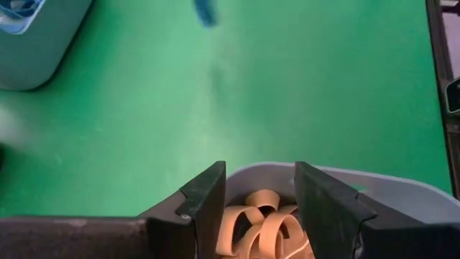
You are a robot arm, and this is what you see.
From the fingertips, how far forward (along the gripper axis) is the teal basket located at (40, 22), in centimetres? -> 24.7 cm ahead.
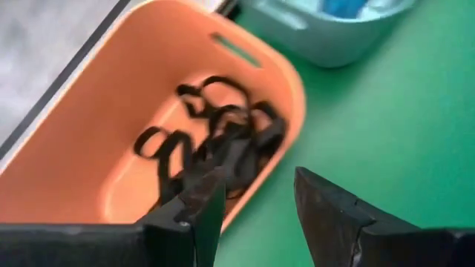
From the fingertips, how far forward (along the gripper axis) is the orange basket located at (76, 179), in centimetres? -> 14.4 cm ahead.
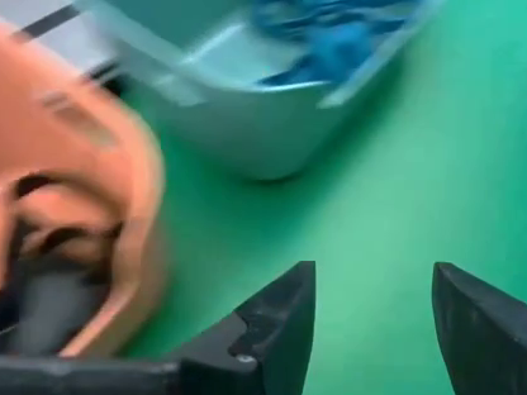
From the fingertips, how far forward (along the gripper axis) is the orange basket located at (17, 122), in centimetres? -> 15.4 cm ahead.
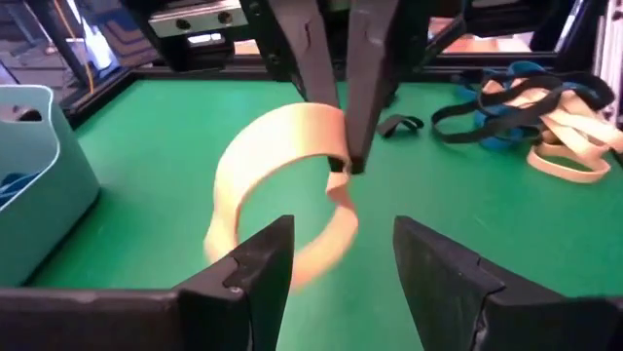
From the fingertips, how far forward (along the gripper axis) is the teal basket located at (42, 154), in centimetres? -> 25.5 cm ahead.
